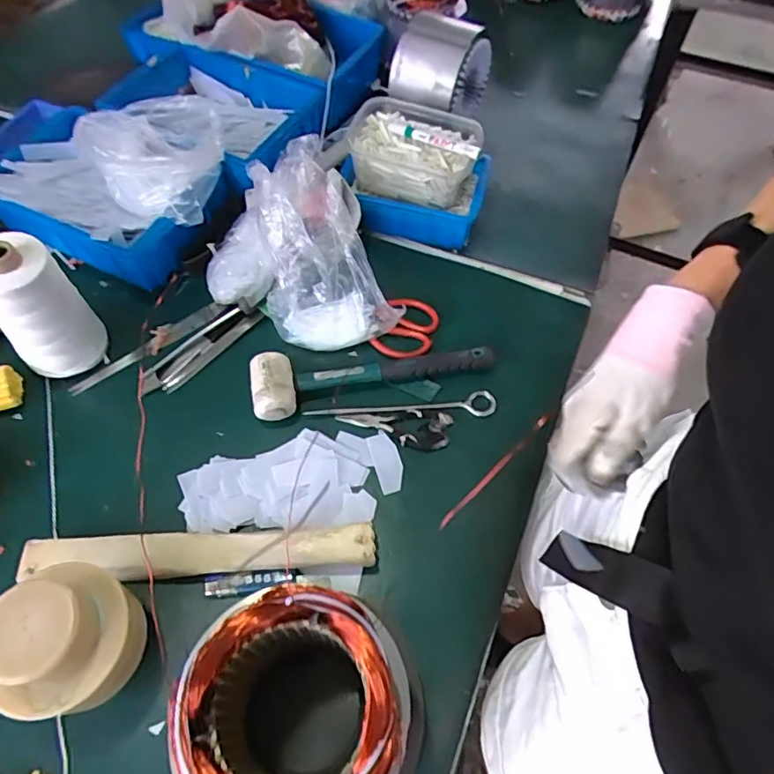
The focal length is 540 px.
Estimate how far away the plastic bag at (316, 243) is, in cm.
64.8
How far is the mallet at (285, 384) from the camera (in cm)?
63.8
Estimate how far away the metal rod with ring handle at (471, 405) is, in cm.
63.1
